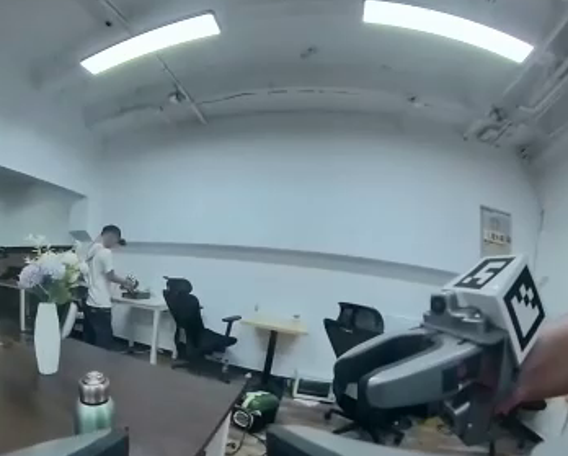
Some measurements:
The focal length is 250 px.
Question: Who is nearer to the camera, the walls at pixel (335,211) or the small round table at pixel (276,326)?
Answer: The small round table

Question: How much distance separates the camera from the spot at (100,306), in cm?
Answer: ~181.0 centimetres

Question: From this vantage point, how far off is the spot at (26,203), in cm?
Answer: ~296.0 centimetres

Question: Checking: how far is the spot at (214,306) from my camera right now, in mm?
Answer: ~2682 millimetres

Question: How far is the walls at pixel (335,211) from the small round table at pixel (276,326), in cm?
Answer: ~137.4 centimetres

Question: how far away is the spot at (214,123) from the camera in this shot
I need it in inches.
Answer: ~125.4 inches

